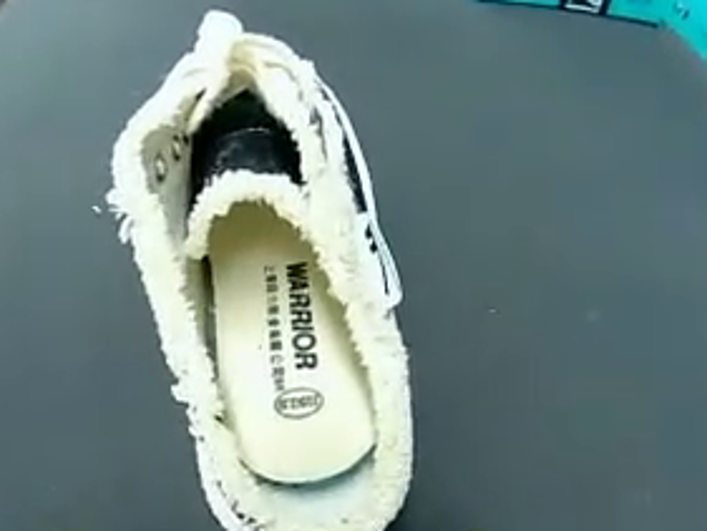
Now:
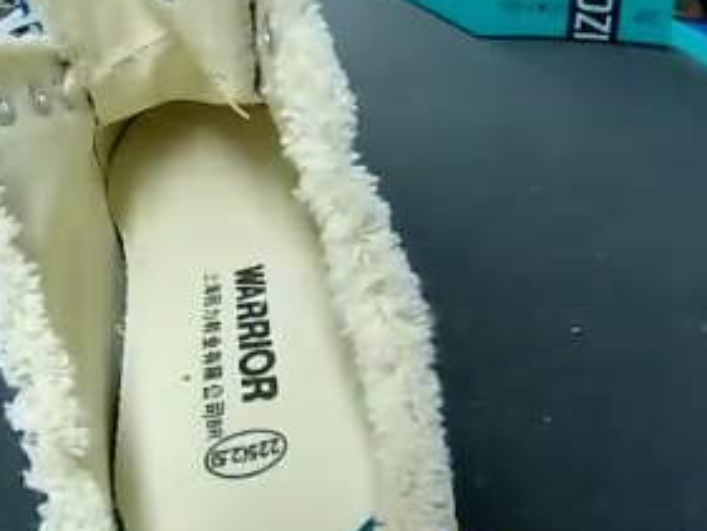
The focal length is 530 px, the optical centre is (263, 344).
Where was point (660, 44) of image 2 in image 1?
[650, 21]
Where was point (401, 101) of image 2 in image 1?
[397, 72]
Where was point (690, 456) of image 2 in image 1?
[559, 402]
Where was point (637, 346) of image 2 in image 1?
[540, 319]
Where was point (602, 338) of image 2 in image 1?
[515, 310]
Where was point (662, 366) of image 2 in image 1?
[555, 336]
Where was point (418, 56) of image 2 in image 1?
[418, 17]
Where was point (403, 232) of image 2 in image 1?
[387, 209]
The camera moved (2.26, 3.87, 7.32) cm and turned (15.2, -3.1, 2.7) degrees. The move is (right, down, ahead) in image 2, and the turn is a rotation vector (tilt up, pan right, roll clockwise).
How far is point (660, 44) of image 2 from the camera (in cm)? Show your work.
In image 1: (650, 21)
Lens distortion: too large to triangulate
Estimated depth ≈ 33.4 cm
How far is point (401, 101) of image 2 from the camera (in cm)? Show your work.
In image 1: (397, 72)
Lens distortion: too large to triangulate
Estimated depth ≈ 27.0 cm
